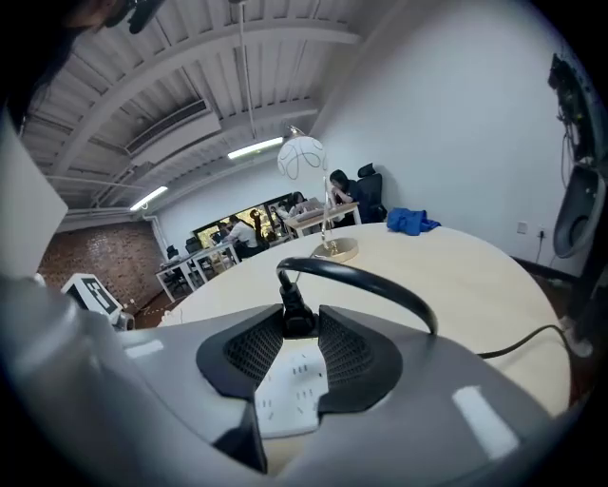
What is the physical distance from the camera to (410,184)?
1.32 meters

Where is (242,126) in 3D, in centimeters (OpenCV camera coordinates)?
(-104.0, -188.2, 192.7)

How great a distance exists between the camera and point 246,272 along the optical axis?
539 mm

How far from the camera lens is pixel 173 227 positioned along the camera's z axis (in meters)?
3.16

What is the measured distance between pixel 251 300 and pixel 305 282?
149 mm

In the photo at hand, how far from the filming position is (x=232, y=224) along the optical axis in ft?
7.65

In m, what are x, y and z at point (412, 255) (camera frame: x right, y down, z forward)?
(0.256, 0.040, 0.292)

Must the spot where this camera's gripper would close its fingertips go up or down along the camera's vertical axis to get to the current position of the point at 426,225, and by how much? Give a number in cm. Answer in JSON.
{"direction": "up", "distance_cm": 9.1}

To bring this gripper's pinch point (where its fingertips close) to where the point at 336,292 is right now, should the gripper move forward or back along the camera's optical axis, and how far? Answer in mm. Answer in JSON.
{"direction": "forward", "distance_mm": 169}

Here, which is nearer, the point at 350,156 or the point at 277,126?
the point at 350,156

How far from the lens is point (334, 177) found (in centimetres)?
164.1

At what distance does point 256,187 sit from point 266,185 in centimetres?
27.5

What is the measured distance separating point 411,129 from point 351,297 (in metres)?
1.71

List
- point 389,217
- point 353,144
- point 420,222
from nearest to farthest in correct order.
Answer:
point 420,222 → point 389,217 → point 353,144

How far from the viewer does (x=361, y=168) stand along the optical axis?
1857mm

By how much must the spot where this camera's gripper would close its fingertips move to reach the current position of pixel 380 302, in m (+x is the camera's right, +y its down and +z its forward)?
(0.132, 0.054, 0.103)

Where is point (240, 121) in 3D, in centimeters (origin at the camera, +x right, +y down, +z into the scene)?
(-107.9, -197.6, 190.0)

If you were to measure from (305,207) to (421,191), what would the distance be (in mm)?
1408

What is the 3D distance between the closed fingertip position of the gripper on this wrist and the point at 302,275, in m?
0.29

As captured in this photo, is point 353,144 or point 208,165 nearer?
point 353,144

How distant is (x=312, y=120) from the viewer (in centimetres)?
244.9

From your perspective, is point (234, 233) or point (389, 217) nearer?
point (389, 217)

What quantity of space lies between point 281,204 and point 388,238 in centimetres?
333.4

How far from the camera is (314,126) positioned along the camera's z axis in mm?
2564

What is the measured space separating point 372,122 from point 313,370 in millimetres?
2193

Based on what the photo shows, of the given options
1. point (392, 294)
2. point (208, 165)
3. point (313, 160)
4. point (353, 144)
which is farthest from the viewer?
point (208, 165)

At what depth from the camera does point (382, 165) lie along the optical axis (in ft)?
5.23
